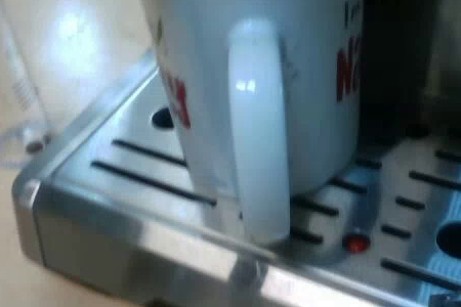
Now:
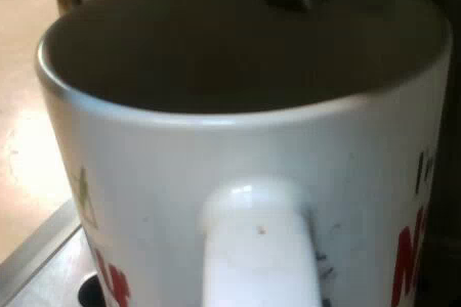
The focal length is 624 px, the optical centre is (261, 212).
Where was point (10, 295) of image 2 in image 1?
[103, 120]
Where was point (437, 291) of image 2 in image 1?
[398, 120]
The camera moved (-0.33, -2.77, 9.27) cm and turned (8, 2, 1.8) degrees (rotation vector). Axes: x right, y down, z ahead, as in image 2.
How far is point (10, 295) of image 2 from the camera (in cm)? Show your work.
Match in image 1: (103, 120)
Lens distortion: small
With the camera's turn undone = (103, 120) rotated by (-8, -2, -1.8) degrees = (80, 213)
Parallax in y = 213 - 295 = -82 px
Pixels from centre = 213 - 212 = 1 px
Depth = (focal length * move down - pixels from centre * move ahead) / parallax = (624 * (-2.77) - 1 * 9.27) / (-82) = (-1728.48 - 9.27) / (-82) = -1737.75 / (-82) = 21.2 cm
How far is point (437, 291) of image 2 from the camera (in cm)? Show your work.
Match in image 1: (398, 120)
Lens distortion: small
With the camera's turn undone = (398, 120) rotated by (-8, -2, -1.8) degrees = (372, 204)
Parallax in y = 204 - 291 = -87 px
Pixels from centre = 204 - 212 = -8 px
Depth = (focal length * move down - pixels from centre * move ahead) / parallax = (624 * (-2.77) - (-8) * 9.27) / (-87) = (-1728.48 - (-74.16)) / (-87) = -1654.32 / (-87) = 19.0 cm
